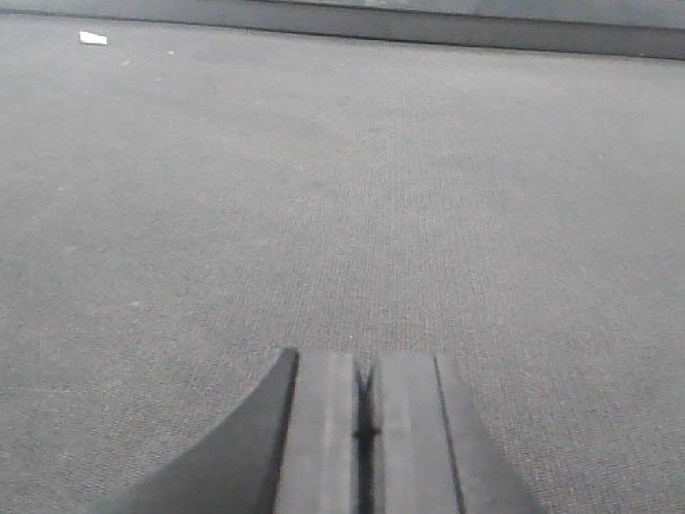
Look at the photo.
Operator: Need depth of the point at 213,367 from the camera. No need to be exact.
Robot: Around 12 in.
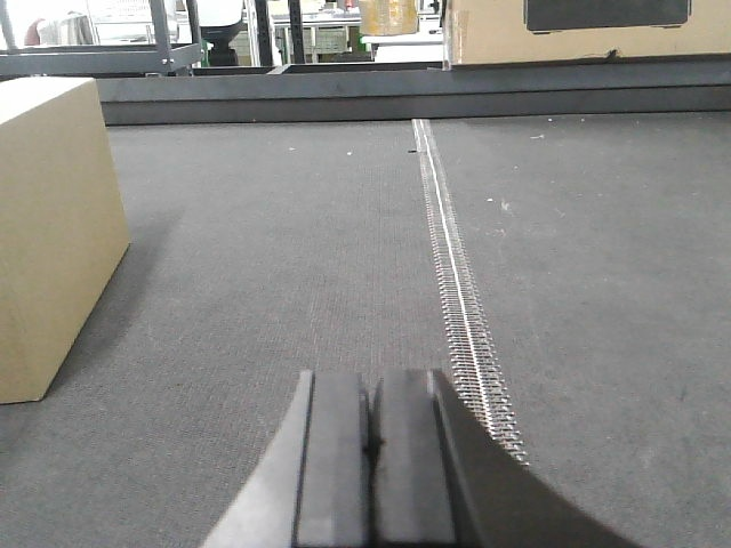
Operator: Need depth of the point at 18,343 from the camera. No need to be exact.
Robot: Around 13 in.
